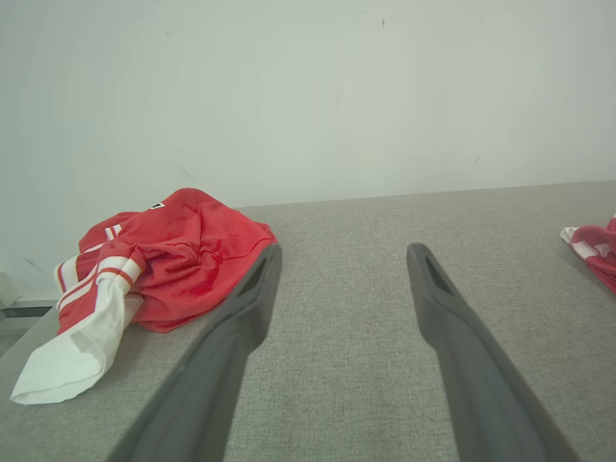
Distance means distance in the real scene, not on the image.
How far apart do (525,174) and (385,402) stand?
614mm

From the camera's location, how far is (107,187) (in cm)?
69.6

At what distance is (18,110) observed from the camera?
2.119ft

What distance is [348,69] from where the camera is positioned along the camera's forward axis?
55.5 centimetres

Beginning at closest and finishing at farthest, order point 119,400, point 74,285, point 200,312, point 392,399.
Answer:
point 392,399
point 119,400
point 200,312
point 74,285

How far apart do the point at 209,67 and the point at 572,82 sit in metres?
0.656

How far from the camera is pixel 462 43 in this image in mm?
519

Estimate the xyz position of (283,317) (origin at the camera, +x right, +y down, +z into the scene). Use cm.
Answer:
(-2.1, 7.3, 26.5)

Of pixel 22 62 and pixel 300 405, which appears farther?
pixel 22 62

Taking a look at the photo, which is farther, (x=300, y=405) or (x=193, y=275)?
(x=193, y=275)

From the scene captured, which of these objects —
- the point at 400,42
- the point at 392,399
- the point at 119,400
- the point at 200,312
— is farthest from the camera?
the point at 400,42

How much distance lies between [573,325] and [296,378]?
210 millimetres

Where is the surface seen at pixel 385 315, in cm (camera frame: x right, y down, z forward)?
(6.2, 6.8, 24.6)

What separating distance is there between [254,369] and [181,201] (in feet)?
0.646

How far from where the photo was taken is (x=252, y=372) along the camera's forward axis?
0.226 m

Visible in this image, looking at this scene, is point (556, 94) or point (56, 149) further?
point (56, 149)

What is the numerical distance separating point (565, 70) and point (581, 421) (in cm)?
61.7

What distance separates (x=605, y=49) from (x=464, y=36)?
26.0cm

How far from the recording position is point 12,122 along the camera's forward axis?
2.156 ft

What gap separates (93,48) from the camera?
0.584 meters

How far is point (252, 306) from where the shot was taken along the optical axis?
0.082 meters

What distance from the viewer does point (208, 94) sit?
0.597m

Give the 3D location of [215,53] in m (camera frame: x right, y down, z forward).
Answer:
(-0.160, -0.308, 0.568)
